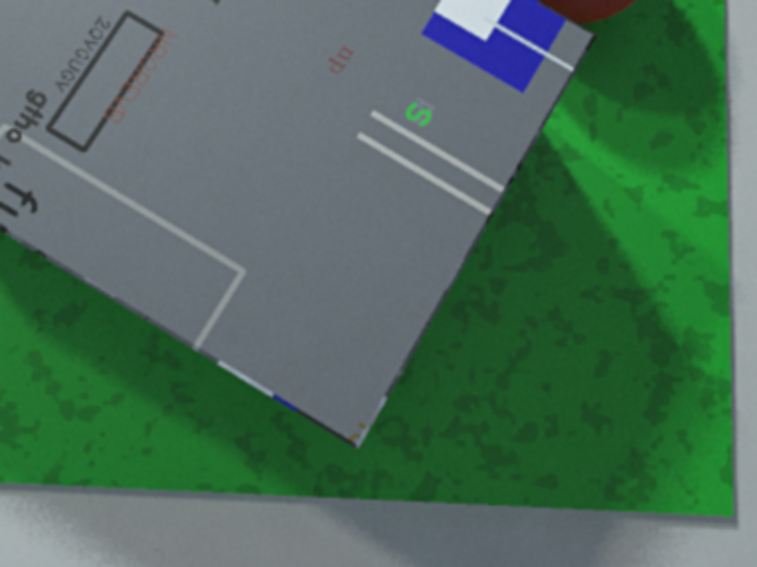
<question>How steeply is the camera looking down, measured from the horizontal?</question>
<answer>About 84°</answer>
